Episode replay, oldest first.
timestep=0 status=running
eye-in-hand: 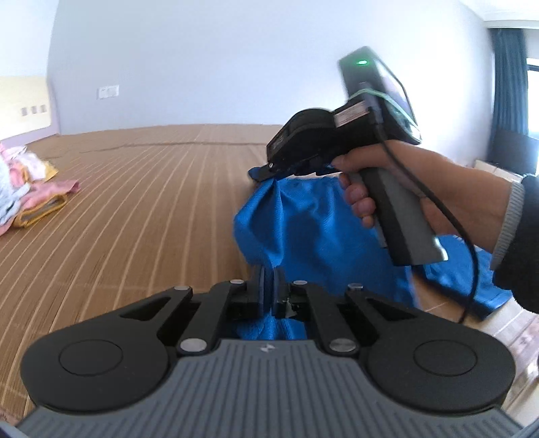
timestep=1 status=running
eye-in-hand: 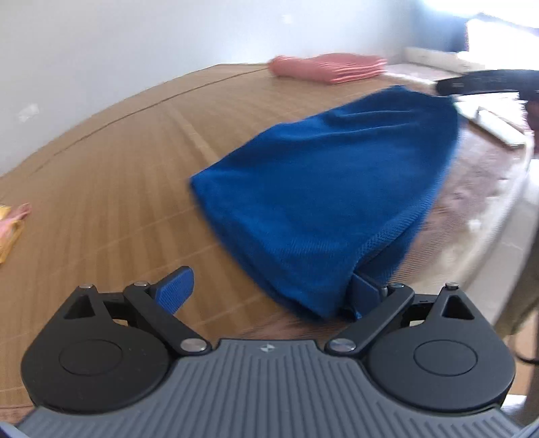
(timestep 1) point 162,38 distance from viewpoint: 1.26 m.
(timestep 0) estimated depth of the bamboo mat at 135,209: 0.33 m.
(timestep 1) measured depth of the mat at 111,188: 0.28 m.
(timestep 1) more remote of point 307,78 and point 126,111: Point 126,111.
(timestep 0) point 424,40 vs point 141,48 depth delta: 0.34 m.
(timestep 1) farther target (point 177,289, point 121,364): Point 177,289.
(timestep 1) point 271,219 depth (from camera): 0.18 m.
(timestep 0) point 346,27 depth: 1.50 m.
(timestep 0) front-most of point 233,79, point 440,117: Point 233,79.
